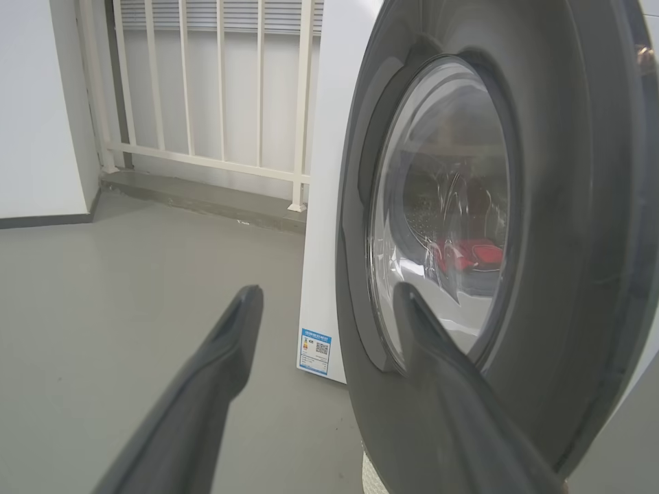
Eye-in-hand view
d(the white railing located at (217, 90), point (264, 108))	24 cm
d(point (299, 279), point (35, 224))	119 cm
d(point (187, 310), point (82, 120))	118 cm
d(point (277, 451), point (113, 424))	32 cm
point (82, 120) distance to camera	152 cm
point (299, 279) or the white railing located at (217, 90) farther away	The white railing located at (217, 90)
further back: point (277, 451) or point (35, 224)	Point (35, 224)
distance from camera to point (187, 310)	97 cm
